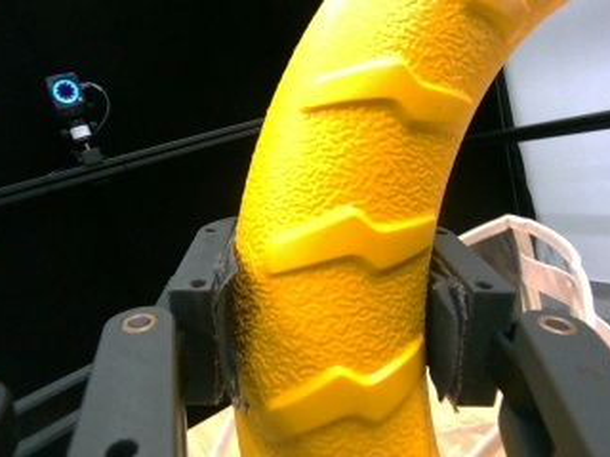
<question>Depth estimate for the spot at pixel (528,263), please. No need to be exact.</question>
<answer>Maybe 35 centimeters.</answer>
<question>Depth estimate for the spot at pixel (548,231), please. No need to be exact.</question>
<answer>Maybe 31 centimeters.</answer>
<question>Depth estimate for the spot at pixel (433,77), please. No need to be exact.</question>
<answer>Maybe 7 centimeters.</answer>
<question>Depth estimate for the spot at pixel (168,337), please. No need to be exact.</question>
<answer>Maybe 7 centimeters.</answer>
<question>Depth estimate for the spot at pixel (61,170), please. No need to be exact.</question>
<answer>Maybe 98 centimeters.</answer>
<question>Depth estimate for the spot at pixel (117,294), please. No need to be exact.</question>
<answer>Maybe 112 centimeters.</answer>
